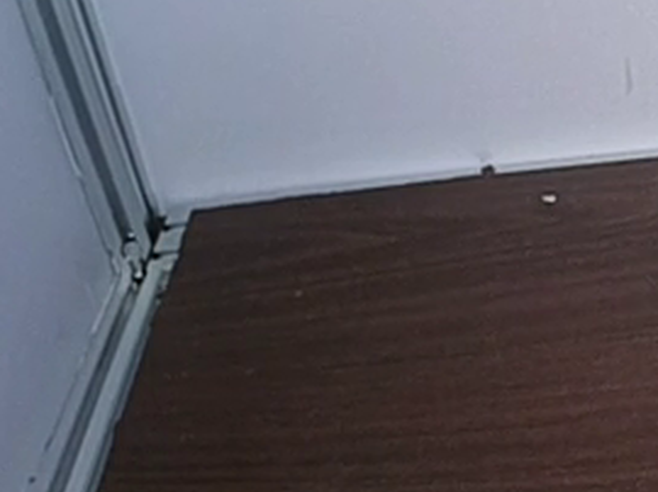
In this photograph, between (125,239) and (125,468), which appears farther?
(125,239)

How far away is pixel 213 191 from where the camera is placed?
0.510 m

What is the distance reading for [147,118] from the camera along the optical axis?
0.487m

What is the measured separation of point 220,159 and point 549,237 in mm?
209

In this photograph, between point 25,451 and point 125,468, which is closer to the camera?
point 125,468

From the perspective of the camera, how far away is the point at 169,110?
48.4cm

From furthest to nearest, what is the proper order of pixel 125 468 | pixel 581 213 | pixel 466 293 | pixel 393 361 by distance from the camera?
pixel 581 213 > pixel 466 293 > pixel 393 361 > pixel 125 468

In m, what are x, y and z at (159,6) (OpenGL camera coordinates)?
(-0.096, 0.138, -0.449)

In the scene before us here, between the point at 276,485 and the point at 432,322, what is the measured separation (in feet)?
0.347

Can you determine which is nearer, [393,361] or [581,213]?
[393,361]

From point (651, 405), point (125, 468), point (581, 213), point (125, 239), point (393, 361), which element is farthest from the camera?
point (125, 239)

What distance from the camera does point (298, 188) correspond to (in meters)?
0.505

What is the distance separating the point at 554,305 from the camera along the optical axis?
1.160ft

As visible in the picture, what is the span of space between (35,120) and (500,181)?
0.259 meters

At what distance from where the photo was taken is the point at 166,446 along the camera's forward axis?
0.322 metres

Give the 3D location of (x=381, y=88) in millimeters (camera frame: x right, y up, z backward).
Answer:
(31, 91, -470)

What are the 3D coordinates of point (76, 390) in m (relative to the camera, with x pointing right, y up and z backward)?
(-0.122, -0.071, -0.381)

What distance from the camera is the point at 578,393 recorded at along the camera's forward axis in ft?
1.010

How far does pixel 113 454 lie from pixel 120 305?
0.480 ft

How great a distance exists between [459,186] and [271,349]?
0.153 m

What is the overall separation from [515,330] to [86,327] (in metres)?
0.239

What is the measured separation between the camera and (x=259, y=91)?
1.555 feet

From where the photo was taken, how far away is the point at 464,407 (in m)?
0.313
